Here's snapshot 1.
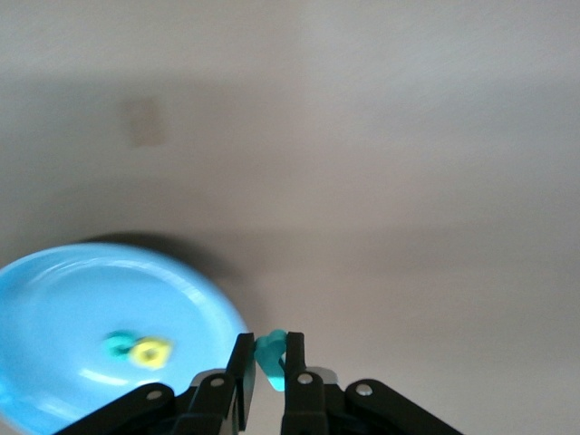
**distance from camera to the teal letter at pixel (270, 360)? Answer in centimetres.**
Close to 14.6 centimeters.

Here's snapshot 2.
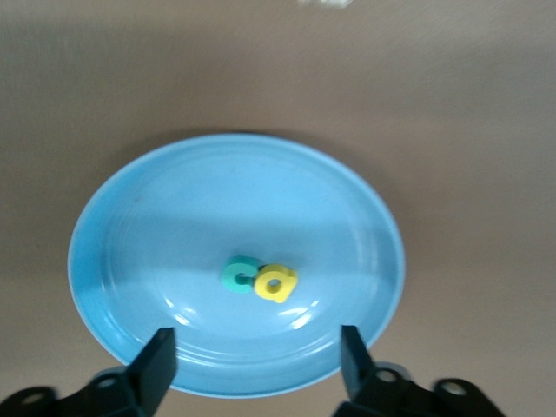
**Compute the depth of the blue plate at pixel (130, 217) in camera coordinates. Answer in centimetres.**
19.3 centimeters.

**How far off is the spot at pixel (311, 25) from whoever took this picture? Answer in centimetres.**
About 16.1 centimeters from the camera.

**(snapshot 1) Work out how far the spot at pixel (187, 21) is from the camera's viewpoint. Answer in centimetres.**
About 20.1 centimeters.

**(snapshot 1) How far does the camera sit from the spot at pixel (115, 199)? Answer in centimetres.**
I'd estimate 23.7 centimeters.

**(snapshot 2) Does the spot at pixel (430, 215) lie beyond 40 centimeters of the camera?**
Nope.

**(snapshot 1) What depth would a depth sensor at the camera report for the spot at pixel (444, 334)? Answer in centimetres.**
Its depth is about 30.0 centimeters.

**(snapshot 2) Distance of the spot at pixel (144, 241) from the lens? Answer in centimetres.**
Close to 20.2 centimeters.

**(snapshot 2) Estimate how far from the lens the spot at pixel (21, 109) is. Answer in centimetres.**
Estimated at 16.9 centimeters.

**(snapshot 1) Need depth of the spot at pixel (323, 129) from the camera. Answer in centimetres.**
About 22.9 centimeters from the camera.

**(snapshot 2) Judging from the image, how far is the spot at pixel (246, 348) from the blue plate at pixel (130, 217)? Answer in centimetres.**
Somewhere around 12.9 centimeters.

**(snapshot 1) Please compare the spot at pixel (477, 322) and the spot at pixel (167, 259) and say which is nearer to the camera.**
That would be the spot at pixel (167, 259).

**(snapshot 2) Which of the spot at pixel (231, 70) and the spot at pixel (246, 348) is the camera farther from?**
That would be the spot at pixel (246, 348).

